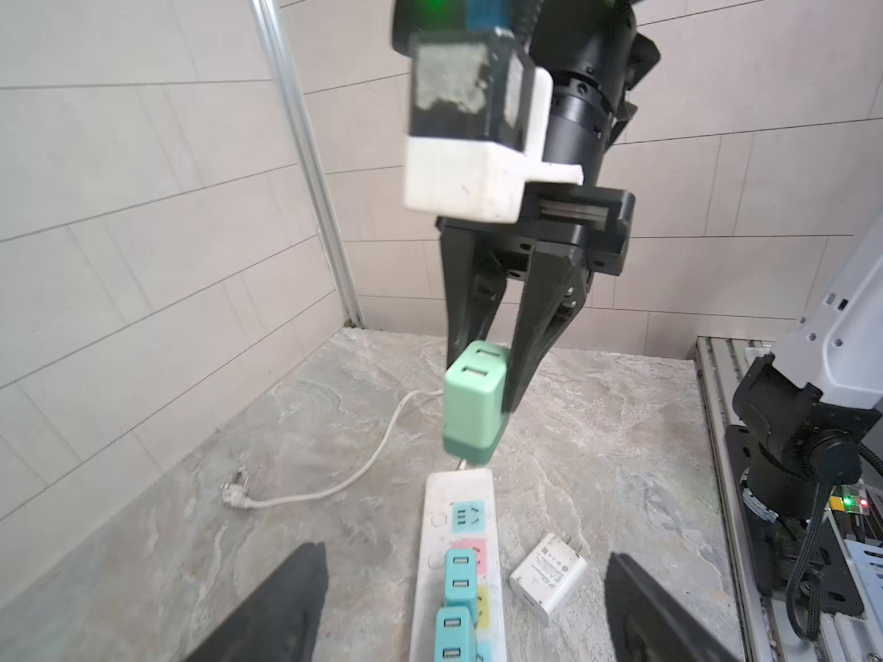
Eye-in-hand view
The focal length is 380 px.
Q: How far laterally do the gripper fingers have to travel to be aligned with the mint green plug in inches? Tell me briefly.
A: Roughly 0.1 in right.
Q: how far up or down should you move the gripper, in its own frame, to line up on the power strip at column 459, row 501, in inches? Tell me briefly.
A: You'd move 9.9 in down.
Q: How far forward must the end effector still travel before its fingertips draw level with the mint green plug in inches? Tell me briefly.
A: About 3.3 in, forward only.
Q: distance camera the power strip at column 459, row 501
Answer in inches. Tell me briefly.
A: I'd estimate 16.4 in.
